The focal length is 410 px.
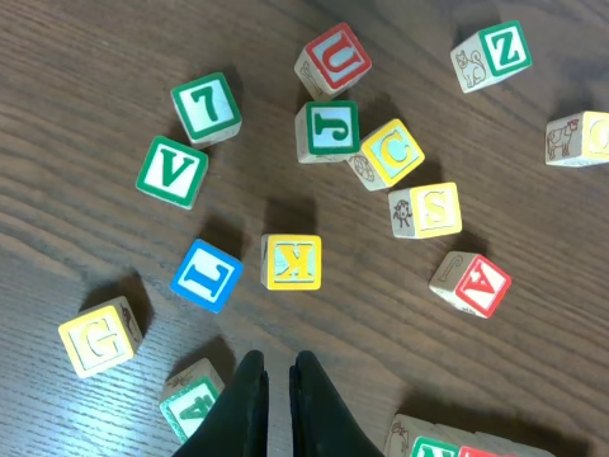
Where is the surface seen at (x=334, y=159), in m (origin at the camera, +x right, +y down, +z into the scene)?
(0.017, -0.041, 0.245)

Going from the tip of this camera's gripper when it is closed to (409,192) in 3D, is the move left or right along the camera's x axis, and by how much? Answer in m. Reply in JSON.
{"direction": "right", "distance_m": 0.068}

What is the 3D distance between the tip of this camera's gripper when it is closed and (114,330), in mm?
144

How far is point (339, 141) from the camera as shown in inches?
9.17

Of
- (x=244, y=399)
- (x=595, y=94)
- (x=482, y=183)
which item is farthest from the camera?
(x=595, y=94)

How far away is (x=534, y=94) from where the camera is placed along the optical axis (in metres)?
0.296

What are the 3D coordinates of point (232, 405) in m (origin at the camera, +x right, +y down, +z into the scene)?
(-0.012, 0.029, 0.066)

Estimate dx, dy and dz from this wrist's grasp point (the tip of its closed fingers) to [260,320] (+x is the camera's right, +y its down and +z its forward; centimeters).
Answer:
(-2.0, 2.3, 15.8)

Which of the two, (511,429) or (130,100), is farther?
(511,429)

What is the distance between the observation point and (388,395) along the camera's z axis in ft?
0.893

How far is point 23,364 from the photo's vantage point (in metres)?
0.222

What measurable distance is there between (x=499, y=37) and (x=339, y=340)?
21.0 cm

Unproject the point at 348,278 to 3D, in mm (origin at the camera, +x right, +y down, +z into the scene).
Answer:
(27, 32, 265)

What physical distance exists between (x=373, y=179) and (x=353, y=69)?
6.4 cm

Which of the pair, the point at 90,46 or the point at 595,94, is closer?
the point at 90,46

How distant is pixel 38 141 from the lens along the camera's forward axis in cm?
22.4

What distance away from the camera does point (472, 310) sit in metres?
0.254

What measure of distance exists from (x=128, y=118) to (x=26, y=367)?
0.507ft

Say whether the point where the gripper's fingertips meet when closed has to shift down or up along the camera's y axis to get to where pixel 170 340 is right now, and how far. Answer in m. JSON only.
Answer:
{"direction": "down", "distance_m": 0.033}

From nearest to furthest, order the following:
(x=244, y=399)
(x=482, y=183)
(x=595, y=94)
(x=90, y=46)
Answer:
(x=244, y=399), (x=90, y=46), (x=482, y=183), (x=595, y=94)

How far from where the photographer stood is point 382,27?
27.1cm

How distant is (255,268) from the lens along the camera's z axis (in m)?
0.252

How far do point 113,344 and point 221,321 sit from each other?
64 mm

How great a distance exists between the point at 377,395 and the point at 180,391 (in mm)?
128

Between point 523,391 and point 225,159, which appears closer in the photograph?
point 225,159

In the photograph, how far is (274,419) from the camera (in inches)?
10.04

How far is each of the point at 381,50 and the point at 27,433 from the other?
0.315 m
